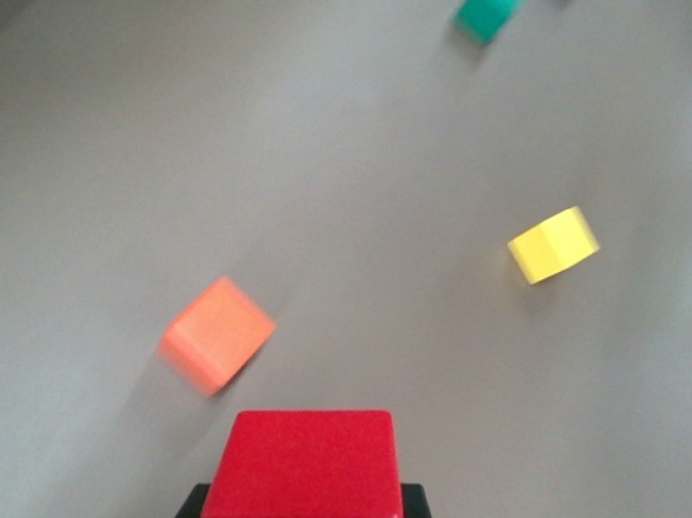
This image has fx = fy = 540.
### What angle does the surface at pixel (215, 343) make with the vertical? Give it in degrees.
89

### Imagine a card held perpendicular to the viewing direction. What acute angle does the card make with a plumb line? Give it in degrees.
56

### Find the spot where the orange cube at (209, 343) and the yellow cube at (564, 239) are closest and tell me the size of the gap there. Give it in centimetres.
28.6

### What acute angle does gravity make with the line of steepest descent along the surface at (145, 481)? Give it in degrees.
90

